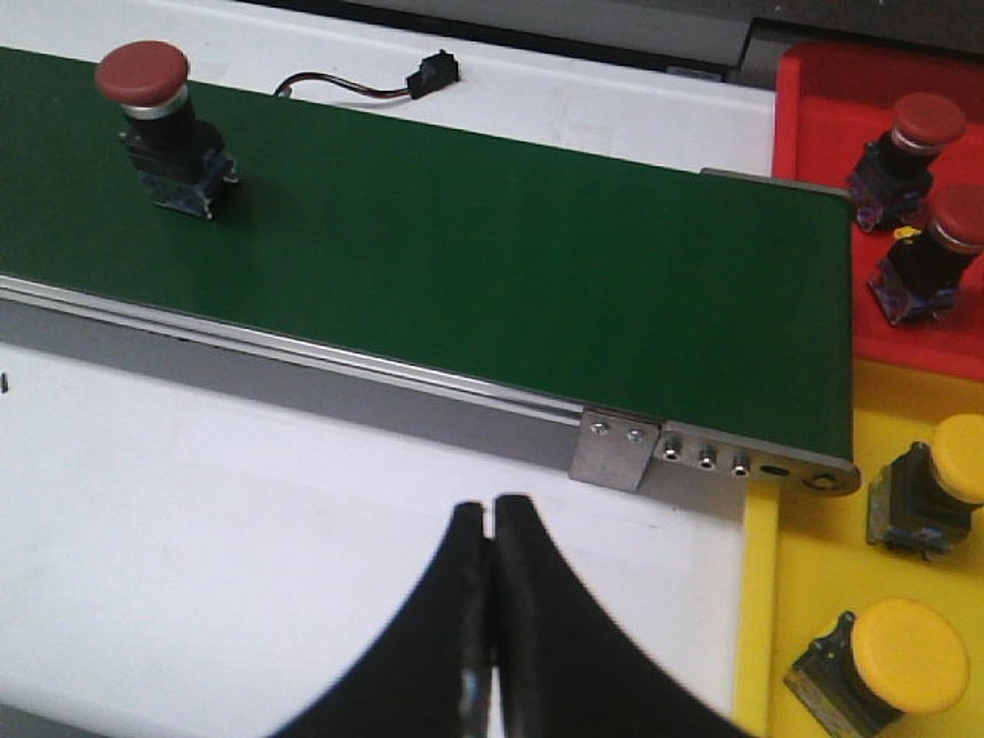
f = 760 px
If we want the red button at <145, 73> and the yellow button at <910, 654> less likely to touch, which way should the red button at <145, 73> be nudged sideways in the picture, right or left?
Left
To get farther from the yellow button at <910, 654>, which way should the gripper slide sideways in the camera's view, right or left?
Left
